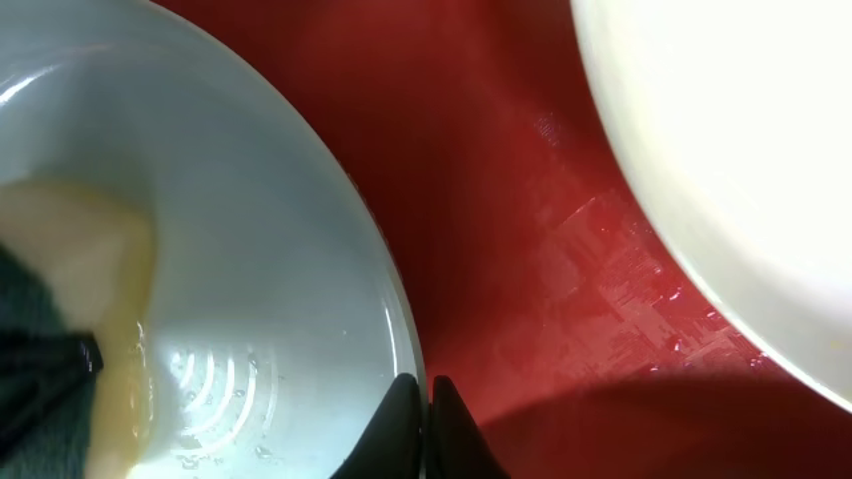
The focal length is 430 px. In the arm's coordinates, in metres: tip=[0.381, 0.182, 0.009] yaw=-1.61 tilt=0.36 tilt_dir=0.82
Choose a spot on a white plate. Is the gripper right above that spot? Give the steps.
White plate: pixel (140, 113)
Going straight down, the gripper lands at: (435, 368)
Offset right in the image ≈ -0.081 m
Offset up in the image ≈ 0.062 m
Image right, in the arm's axes = (cos(yaw), sin(yaw)) = (cos(-1.61), sin(-1.61)) = (-0.039, -0.999)
Image up, in the arm's axes = (-sin(yaw), cos(yaw)) = (0.999, -0.039)
Move = offset right × image right + offset up × image up = -0.081 × (-0.039, -0.999) + 0.062 × (0.999, -0.039) = (0.065, 0.079) m
Target = tip + move = (0.381, 0.182) + (0.065, 0.079) = (0.446, 0.261) m
Length of the move = √(0.065² + 0.079²) = 0.102 m
Lined up (within 0.02 m)? 0.102 ≥ 0.02, so no
